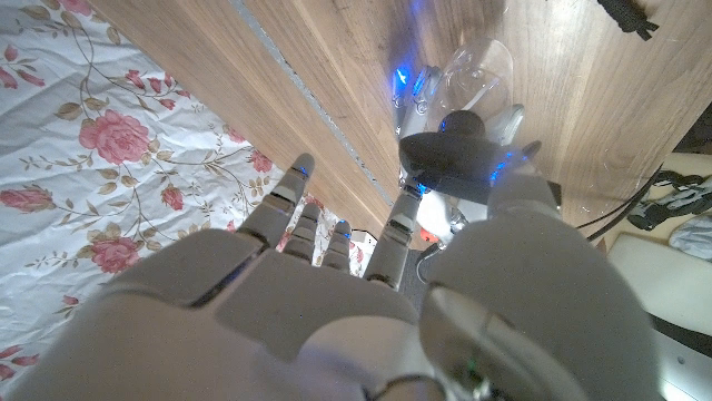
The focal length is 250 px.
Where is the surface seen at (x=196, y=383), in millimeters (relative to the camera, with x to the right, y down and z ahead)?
(-28, 28, 43)

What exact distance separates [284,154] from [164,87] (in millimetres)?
241

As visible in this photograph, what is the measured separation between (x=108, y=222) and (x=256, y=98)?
0.991 ft

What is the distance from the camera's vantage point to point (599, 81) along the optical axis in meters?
0.269

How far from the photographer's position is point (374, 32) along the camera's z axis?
0.286m

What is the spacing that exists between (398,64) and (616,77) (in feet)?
0.752

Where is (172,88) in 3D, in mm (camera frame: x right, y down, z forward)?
(-349, -208, 465)

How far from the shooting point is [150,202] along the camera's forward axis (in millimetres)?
445

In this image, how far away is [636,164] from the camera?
0.348 meters

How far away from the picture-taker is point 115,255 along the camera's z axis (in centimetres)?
40.5

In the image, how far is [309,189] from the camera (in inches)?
29.42

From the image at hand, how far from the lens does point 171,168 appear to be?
0.472 metres

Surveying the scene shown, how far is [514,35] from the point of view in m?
0.251

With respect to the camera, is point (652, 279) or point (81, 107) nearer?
point (81, 107)

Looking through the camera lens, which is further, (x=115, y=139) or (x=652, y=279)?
(x=652, y=279)

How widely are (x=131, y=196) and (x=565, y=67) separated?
0.640m

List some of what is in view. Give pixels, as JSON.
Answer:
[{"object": "sprayer", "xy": [450, 156]}]
